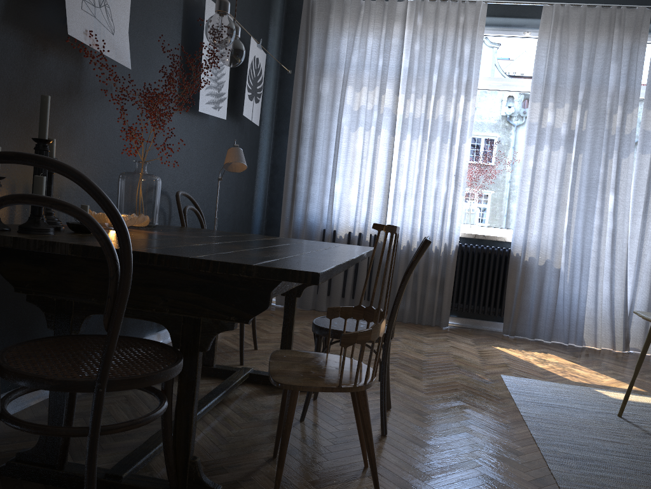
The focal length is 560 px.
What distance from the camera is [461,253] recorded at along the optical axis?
5.04 metres

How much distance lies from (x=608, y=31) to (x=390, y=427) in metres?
3.92

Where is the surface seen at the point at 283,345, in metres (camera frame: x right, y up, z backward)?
(-0.21, -0.45, -2.77)

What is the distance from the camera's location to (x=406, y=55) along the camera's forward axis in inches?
192

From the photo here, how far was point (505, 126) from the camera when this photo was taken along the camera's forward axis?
16.8 ft

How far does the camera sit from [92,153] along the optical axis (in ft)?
8.21

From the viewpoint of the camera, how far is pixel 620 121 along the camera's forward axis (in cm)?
460

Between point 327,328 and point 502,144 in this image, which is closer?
point 327,328

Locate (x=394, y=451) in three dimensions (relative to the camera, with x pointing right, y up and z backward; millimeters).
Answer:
(261, -748, -2130)

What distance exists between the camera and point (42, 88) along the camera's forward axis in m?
2.14

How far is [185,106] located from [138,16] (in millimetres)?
687

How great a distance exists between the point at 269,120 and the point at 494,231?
7.52 ft

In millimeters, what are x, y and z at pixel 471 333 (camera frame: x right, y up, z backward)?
(1227, -676, -4742)

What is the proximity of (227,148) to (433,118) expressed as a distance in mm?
1811

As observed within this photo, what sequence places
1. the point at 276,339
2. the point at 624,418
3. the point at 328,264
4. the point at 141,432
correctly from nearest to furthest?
the point at 328,264 < the point at 141,432 < the point at 624,418 < the point at 276,339

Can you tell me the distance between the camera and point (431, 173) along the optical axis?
485 cm

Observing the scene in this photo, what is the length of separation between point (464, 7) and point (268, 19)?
5.44 feet

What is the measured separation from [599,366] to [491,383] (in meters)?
1.24

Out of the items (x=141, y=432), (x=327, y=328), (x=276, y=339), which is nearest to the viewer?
(x=141, y=432)

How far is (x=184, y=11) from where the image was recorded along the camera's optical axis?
323 centimetres

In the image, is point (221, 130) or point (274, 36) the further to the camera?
point (274, 36)

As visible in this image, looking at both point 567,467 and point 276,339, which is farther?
point 276,339

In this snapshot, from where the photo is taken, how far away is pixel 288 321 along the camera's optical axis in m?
2.76
